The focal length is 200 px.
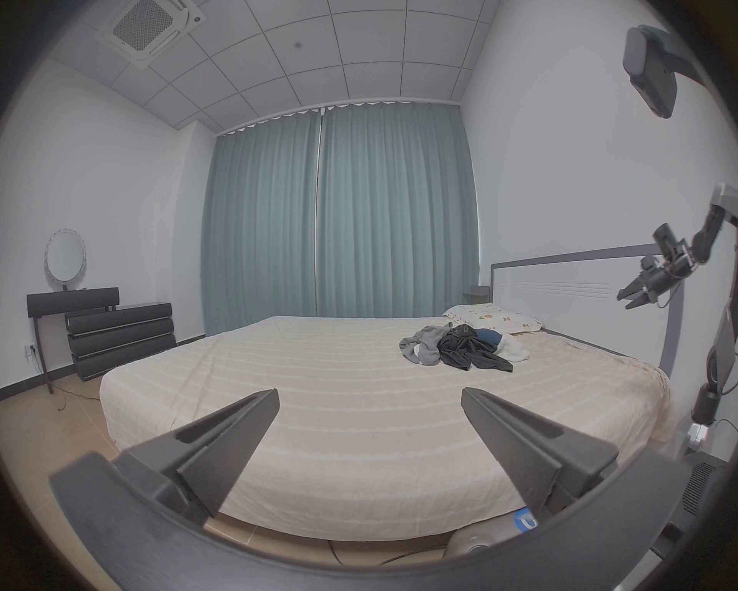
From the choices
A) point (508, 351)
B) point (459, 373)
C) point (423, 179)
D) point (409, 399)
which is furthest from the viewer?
point (423, 179)

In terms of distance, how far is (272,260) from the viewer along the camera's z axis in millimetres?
2046

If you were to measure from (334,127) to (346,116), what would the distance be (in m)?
0.205

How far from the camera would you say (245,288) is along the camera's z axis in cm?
209.7

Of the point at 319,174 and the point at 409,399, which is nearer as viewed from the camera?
the point at 409,399

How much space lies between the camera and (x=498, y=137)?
1209mm

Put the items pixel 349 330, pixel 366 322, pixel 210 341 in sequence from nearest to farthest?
pixel 210 341 → pixel 349 330 → pixel 366 322

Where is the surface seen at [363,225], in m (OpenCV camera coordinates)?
(-0.042, -0.703, 1.950)

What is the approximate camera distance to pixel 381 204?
192.0 cm

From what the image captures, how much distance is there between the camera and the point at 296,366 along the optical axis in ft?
2.277

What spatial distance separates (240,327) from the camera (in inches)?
84.08

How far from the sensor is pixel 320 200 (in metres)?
1.958

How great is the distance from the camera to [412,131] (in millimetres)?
1829

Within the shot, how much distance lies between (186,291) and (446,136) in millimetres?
3574

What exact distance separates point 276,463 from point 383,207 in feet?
6.763

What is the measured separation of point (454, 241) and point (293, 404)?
1993 millimetres

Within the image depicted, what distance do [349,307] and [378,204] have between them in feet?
3.585

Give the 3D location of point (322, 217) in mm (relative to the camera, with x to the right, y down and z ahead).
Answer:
(-471, -809, 1970)

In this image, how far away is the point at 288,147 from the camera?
1936 mm

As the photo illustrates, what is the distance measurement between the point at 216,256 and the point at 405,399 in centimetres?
267.4

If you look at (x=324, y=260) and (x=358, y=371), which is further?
(x=324, y=260)

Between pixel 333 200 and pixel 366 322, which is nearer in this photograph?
pixel 366 322

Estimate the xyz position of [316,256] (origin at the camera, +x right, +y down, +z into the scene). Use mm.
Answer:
(-527, -398, 2007)
